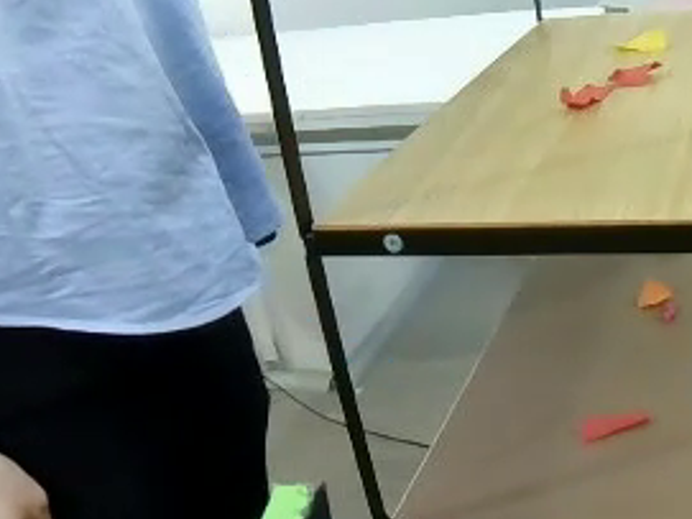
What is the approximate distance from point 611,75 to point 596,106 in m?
0.050

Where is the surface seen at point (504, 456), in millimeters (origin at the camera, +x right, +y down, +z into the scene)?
(80, 103, 468)

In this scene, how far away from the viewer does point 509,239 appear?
338 mm

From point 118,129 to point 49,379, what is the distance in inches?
6.53

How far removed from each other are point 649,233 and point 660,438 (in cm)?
18.2

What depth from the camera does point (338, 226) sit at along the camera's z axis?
0.370m

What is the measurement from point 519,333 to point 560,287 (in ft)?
0.214

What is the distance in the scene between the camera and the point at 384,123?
1.203 metres

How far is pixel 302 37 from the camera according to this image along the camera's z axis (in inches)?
71.06

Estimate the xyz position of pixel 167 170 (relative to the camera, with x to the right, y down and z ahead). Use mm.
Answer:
(-123, -60, 618)

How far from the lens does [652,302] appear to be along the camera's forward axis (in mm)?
575

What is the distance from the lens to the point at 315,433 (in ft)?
6.656

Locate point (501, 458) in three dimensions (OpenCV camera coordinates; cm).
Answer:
(7.9, 10.4, 46.9)

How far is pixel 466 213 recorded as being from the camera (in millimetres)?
353

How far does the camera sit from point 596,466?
1.448 feet

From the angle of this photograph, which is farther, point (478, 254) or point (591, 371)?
point (591, 371)

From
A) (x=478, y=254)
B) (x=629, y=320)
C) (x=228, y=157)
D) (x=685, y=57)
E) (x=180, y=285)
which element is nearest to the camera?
(x=478, y=254)

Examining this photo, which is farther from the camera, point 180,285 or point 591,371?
point 180,285

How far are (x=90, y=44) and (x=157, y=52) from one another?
0.100 m

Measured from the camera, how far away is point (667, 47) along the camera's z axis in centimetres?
53.6

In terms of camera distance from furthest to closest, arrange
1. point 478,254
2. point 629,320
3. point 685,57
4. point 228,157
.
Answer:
point 228,157 → point 629,320 → point 685,57 → point 478,254

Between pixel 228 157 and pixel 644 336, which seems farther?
pixel 228 157

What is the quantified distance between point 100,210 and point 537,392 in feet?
0.961
